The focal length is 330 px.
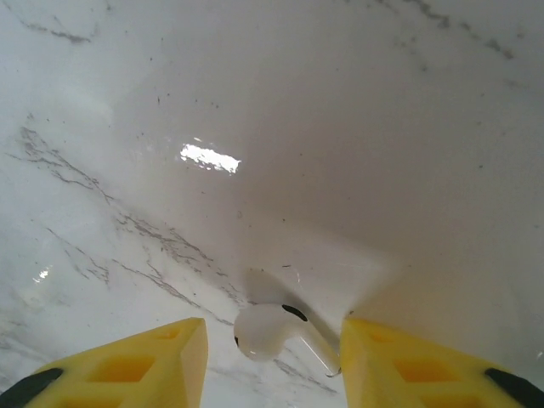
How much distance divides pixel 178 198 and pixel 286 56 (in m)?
0.05

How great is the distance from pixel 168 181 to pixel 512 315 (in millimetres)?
84

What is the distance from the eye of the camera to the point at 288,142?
6.7 centimetres

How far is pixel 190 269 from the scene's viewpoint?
0.329 ft

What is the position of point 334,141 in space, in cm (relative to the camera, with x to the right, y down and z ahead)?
(1.2, -1.2, 6.4)

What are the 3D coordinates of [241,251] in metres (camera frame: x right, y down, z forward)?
(-0.008, 0.013, 0.088)

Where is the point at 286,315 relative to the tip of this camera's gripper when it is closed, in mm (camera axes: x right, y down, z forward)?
(3, -5, -4)

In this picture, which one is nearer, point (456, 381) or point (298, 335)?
point (456, 381)

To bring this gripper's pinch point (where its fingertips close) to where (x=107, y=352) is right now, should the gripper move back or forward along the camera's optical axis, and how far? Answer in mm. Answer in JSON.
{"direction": "back", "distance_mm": 24}

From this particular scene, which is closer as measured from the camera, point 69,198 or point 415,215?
point 415,215

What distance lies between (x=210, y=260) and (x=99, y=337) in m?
0.09

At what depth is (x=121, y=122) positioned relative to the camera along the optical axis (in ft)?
0.26

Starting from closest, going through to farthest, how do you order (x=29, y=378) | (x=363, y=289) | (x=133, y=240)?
(x=29, y=378) < (x=363, y=289) < (x=133, y=240)

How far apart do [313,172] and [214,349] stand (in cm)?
8.4

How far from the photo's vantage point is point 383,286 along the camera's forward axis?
0.08 meters

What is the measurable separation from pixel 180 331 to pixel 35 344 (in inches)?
6.35

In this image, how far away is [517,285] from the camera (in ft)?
0.22

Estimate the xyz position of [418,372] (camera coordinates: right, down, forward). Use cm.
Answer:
(3.1, 3.6, 7.0)

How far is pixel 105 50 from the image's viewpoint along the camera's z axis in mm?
71

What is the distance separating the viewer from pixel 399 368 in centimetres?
6.9

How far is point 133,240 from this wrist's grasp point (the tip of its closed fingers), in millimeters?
51

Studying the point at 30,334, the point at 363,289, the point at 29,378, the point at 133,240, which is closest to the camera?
the point at 29,378

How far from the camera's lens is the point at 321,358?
0.321 ft

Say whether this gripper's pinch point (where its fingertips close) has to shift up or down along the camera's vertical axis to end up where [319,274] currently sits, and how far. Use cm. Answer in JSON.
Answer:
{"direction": "up", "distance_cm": 1.8}

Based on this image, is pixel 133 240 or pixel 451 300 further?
pixel 133 240

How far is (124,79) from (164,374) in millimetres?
62

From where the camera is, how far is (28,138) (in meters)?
0.10
